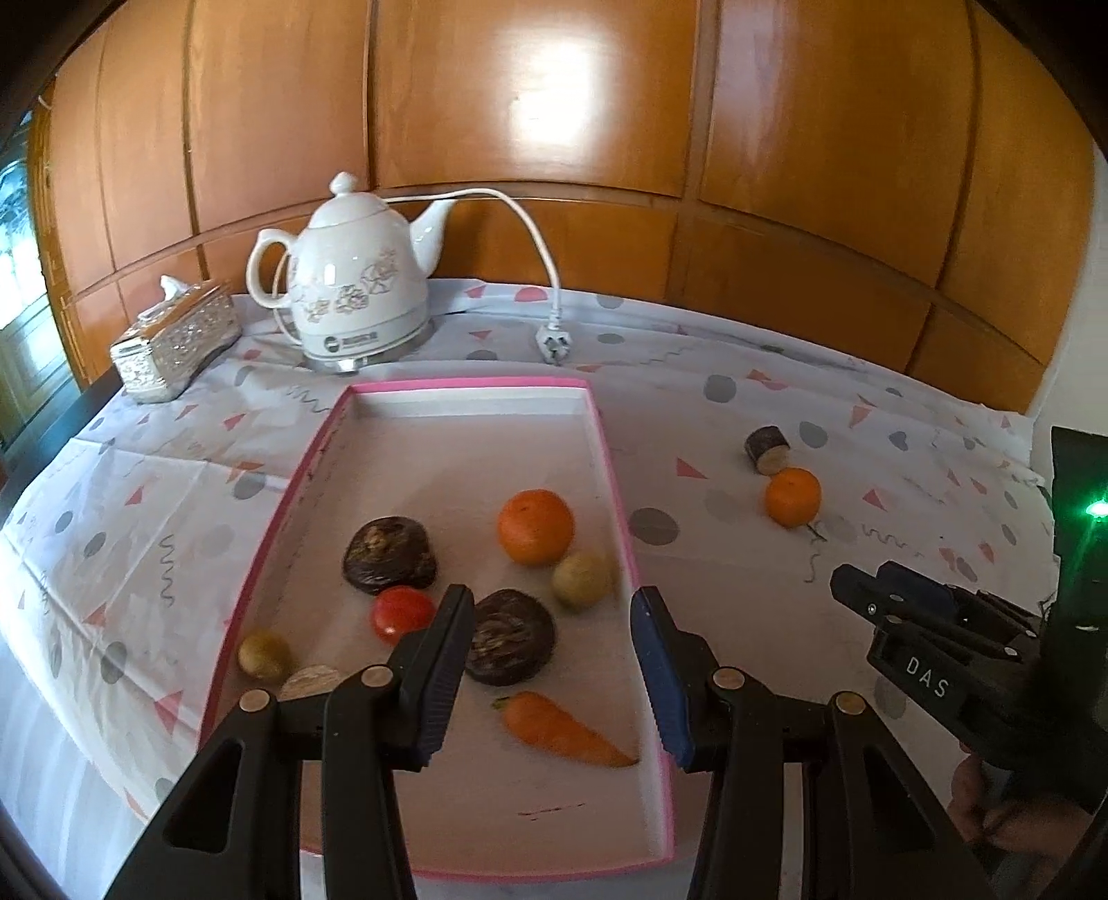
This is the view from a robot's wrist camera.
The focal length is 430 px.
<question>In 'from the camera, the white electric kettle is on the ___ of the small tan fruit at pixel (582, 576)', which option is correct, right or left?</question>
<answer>left</answer>
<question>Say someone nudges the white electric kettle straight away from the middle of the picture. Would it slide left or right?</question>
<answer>left</answer>
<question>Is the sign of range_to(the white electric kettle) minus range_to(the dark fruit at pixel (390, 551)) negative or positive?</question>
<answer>positive</answer>
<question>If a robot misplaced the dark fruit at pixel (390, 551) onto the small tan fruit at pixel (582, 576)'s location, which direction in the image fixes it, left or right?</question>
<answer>left</answer>
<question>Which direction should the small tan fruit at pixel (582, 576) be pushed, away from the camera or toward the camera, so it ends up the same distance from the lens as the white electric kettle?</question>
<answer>away from the camera</answer>
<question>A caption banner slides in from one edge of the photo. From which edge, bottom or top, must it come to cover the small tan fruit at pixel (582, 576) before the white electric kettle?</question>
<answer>bottom</answer>
